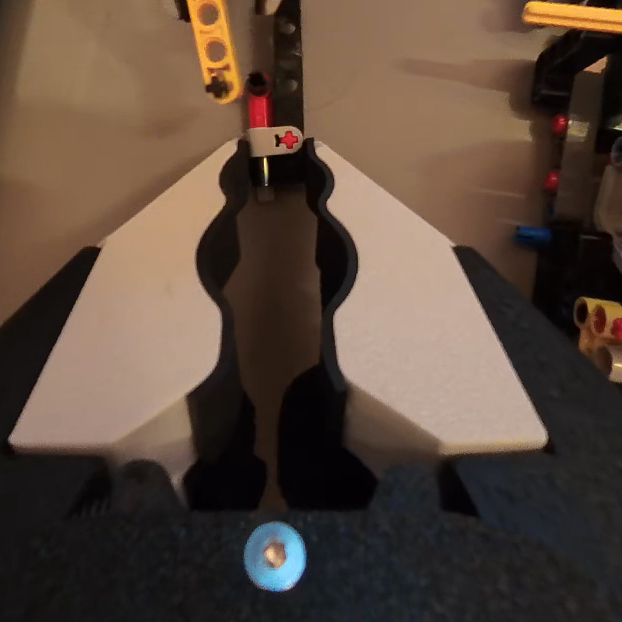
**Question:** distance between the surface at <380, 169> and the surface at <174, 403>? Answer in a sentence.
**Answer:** It's about 10.3 centimetres.

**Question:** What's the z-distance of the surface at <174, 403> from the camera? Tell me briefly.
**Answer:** 7.1 centimetres from the camera.

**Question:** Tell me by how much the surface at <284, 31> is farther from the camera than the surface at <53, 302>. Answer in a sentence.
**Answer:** It's 4.9 centimetres farther away.

